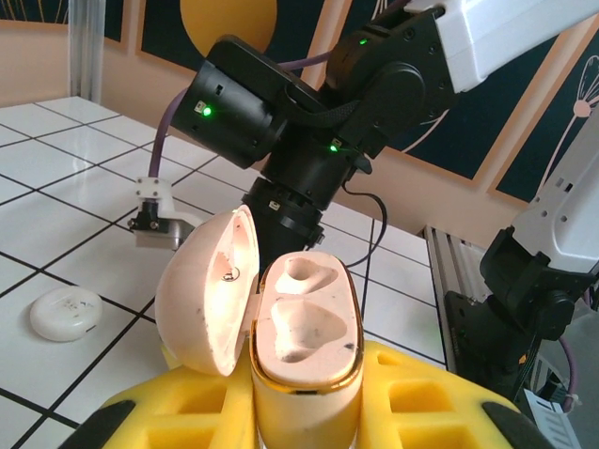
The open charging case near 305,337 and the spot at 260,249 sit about 17.7 cm from each other.
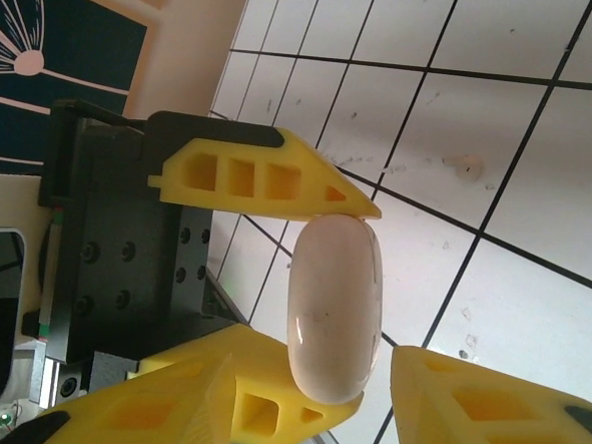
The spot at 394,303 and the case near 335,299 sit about 21.6 cm from each other.
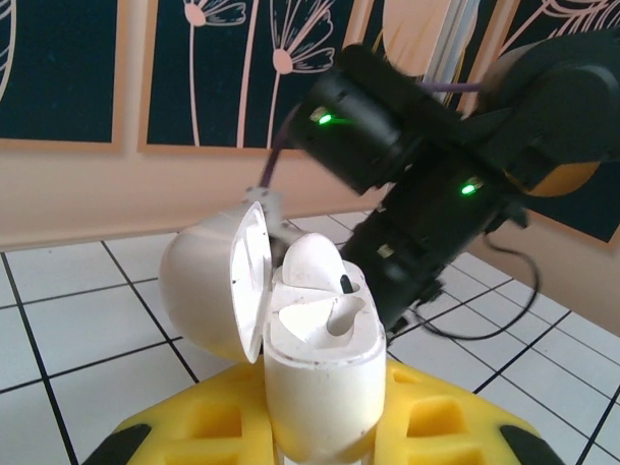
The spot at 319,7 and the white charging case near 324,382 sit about 65.2 cm from each other.
